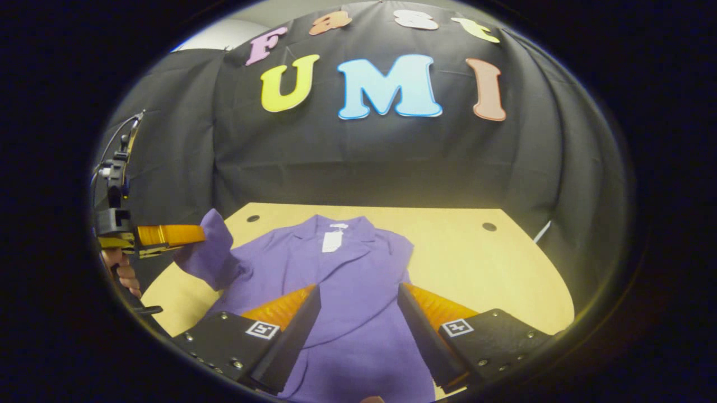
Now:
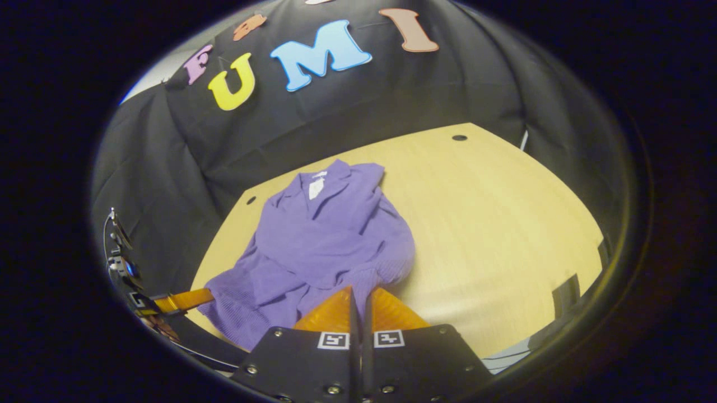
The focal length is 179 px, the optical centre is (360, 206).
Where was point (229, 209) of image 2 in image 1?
[227, 214]
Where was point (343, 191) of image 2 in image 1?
[363, 258]
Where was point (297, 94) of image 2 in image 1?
[346, 125]
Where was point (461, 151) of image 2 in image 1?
[487, 242]
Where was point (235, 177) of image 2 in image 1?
[245, 183]
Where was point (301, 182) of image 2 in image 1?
[316, 225]
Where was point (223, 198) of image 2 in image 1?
[224, 199]
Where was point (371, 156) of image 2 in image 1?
[399, 224]
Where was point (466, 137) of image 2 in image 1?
[495, 228]
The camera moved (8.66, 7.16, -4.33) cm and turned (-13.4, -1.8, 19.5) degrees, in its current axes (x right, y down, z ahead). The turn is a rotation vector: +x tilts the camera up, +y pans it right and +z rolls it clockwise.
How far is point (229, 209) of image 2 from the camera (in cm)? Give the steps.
Match in image 1: (227, 214)
Lens distortion: too large to triangulate
Depth ≈ 96.0 cm
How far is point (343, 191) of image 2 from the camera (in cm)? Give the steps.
Match in image 1: (363, 258)
Lens distortion: too large to triangulate
Depth ≈ 45.2 cm
